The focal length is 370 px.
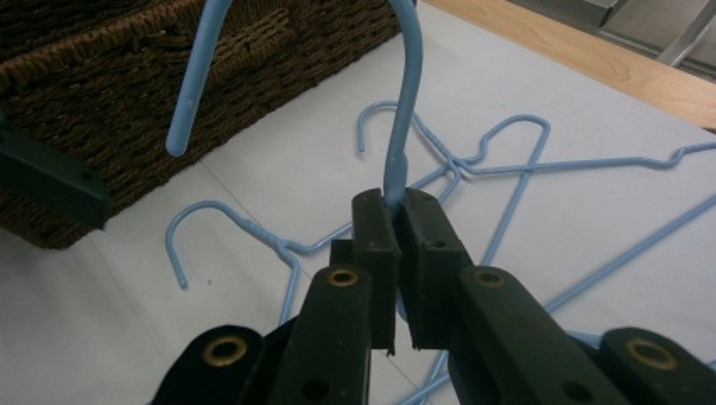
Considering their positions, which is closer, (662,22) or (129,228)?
(129,228)

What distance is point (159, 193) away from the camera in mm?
271

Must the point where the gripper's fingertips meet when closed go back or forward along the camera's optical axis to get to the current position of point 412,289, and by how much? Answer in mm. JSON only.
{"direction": "back", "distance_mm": 31}

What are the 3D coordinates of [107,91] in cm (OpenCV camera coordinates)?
(-14.2, -6.4, 20.8)

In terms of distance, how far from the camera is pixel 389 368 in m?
0.200

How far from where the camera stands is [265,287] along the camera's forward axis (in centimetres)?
22.8

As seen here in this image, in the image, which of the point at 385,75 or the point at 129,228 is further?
the point at 385,75

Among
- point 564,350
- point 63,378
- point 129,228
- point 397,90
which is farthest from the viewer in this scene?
point 397,90

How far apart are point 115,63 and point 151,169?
0.267 feet

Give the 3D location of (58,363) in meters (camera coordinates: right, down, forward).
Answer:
(-0.170, 0.092, 0.208)

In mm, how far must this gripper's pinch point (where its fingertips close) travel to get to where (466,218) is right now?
153

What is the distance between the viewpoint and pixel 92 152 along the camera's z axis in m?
0.227

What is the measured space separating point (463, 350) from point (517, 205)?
207 millimetres

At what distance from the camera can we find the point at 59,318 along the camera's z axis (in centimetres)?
22.2

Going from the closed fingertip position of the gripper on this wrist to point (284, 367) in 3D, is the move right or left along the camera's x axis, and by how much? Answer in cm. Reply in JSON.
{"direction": "left", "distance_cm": 1.9}

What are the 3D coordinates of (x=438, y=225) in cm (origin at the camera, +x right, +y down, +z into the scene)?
(2.0, 0.5, 8.8)

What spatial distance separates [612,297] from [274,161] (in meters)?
0.243

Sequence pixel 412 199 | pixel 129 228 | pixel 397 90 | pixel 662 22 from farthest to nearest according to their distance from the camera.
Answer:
pixel 662 22, pixel 397 90, pixel 129 228, pixel 412 199

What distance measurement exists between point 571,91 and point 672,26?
1647 millimetres

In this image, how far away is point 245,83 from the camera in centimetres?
27.8

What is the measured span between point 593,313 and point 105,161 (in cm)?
31.6

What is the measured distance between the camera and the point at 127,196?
25.7cm

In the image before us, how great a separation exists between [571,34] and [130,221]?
45.9 cm

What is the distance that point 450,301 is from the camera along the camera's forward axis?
7.7cm

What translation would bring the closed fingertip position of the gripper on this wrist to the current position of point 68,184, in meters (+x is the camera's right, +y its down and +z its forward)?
(-0.107, -0.014, 0.011)

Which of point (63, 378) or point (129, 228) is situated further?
point (129, 228)

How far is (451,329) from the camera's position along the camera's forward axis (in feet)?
0.252
